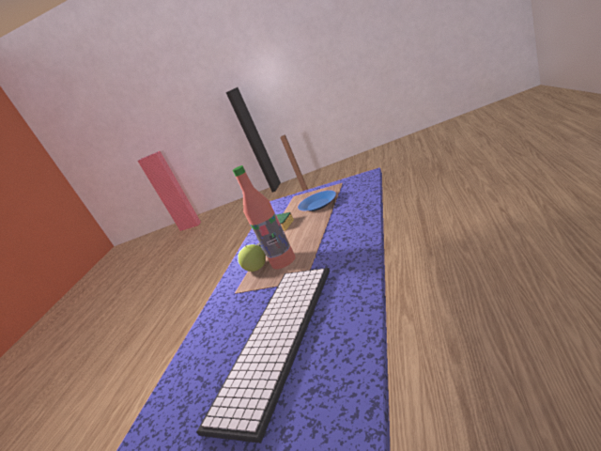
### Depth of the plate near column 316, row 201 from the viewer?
134.5 cm.

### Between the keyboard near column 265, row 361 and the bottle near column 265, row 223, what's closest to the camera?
The keyboard.

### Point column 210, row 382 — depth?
72.6 cm.

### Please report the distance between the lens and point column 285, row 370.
65.4 cm.

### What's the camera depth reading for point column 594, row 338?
121.7 cm.

